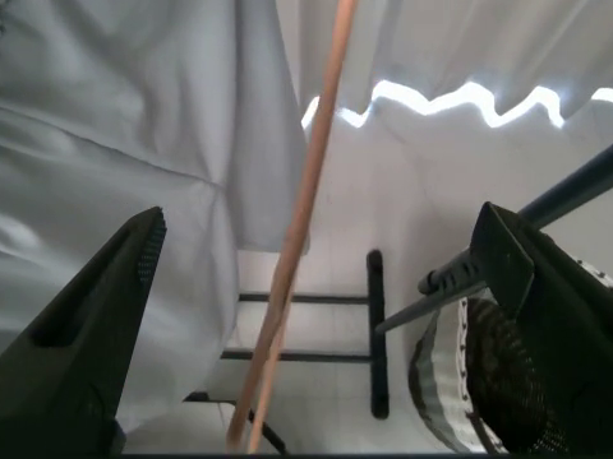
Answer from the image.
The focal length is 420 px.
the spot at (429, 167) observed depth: 1218 mm
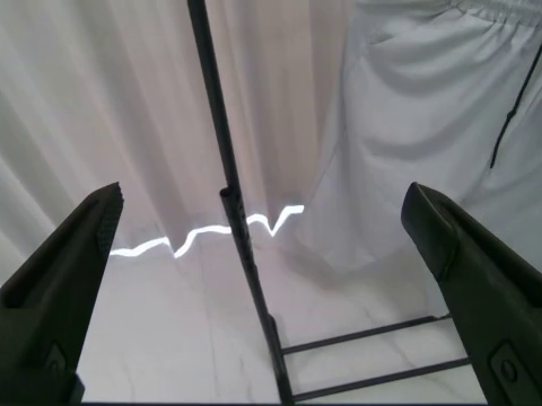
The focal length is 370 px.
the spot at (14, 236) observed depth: 1270 mm
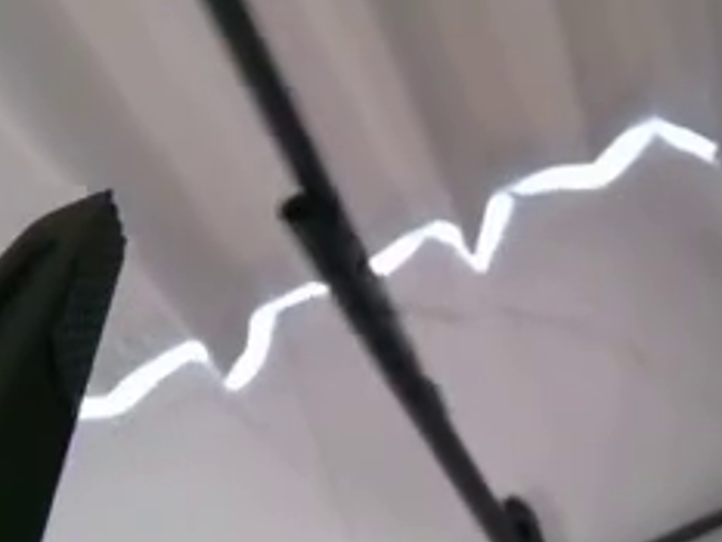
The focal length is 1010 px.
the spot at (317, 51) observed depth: 1303 mm
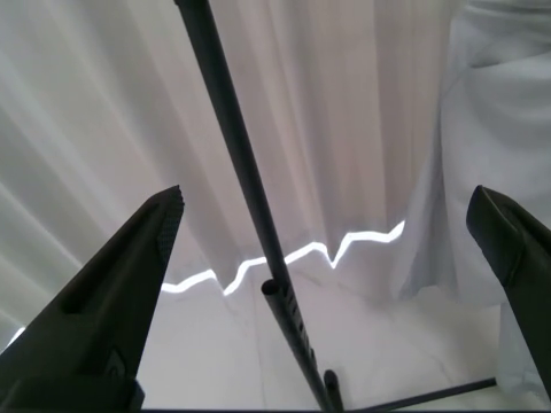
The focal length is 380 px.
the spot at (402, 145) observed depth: 1115 mm
